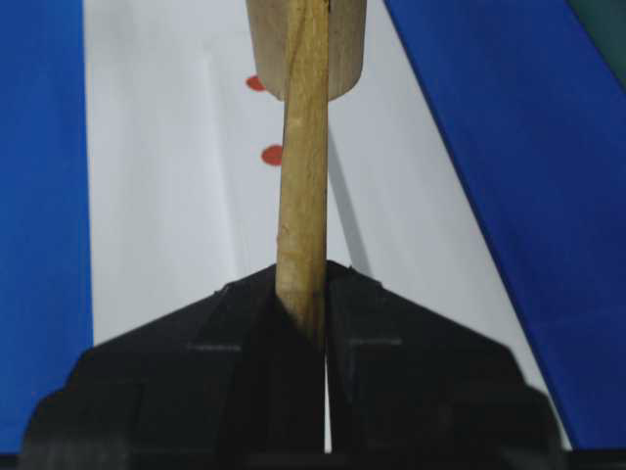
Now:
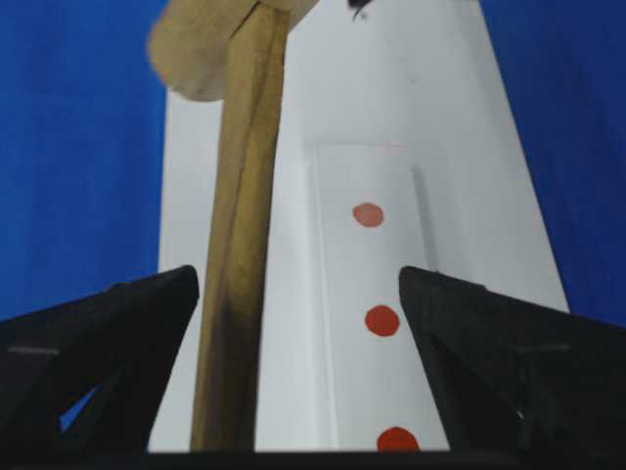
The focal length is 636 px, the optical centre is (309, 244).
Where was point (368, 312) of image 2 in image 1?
[263, 151]
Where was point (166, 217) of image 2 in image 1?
[94, 113]
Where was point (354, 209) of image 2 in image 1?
[247, 80]
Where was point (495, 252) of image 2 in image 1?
[376, 106]
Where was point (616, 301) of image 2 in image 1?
[483, 131]
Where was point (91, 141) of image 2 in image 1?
[26, 67]
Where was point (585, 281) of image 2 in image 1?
[455, 120]
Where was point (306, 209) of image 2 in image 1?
[212, 93]
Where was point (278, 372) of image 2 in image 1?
[196, 210]
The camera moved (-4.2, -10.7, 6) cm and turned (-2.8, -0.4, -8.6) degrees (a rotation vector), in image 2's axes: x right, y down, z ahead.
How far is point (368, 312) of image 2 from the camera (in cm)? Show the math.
Match in image 1: (263, 151)
Lens distortion: small
Without the rotation = (263, 151) rotated by (2.8, 0.4, 8.6) degrees = (284, 114)
Parallax in y = 114 - 312 = -198 px
Pixels from centre = 114 - 244 = -130 px
Depth = (focal length * move down - pixels from centre * move ahead) / parallax = (636 * (-10.7) - (-130) * 6) / (-198) = (-6805.2 - (-780)) / (-198) = -6025.2 / (-198) = 30.4 cm
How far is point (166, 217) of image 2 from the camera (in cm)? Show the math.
Match in image 1: (94, 113)
Lens distortion: small
Without the rotation = (94, 113) rotated by (2.8, 0.4, 8.6) degrees = (121, 50)
Parallax in y = 50 - 217 = -167 px
Pixels from centre = 50 - 244 = -194 px
Depth = (focal length * move down - pixels from centre * move ahead) / parallax = (636 * (-10.7) - (-194) * 6) / (-167) = (-6805.2 - (-1164)) / (-167) = -5641.2 / (-167) = 33.8 cm
